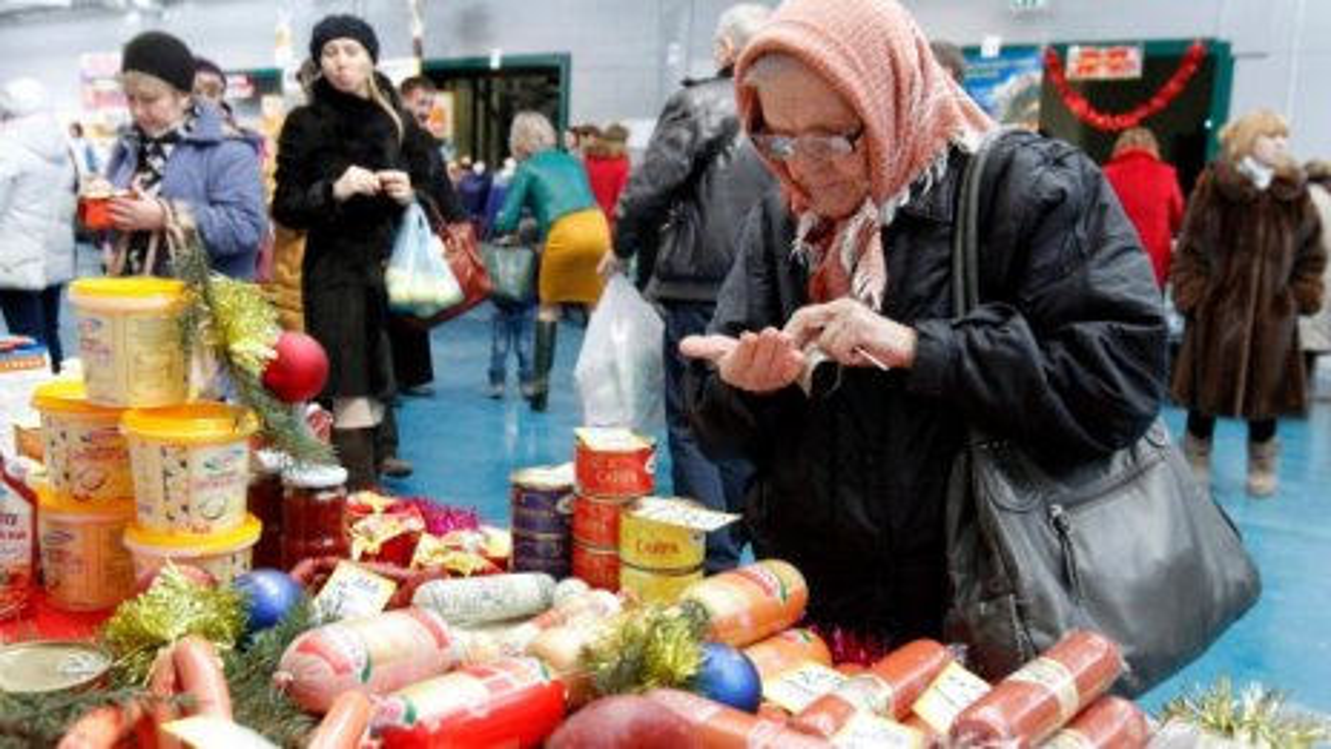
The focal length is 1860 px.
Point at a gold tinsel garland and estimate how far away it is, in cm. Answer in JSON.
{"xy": [239, 345], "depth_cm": 183.1}
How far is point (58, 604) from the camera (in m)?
1.925
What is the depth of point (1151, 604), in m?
1.840
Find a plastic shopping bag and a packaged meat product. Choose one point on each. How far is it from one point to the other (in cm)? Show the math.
Plastic shopping bag: at (621, 360), depth ≈ 383.1 cm
Packaged meat product: at (365, 655), depth ≈ 151.9 cm
Offset in the image plane ≈ 30.0 cm
Depth offset = 383.1 − 151.9 = 231.2 cm
Distance = √(offset in the image plane² + depth offset²) = √(30.0² + 231.2²) = 233.1 cm
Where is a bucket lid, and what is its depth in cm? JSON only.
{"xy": [190, 423], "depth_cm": 182.3}
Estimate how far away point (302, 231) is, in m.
3.690
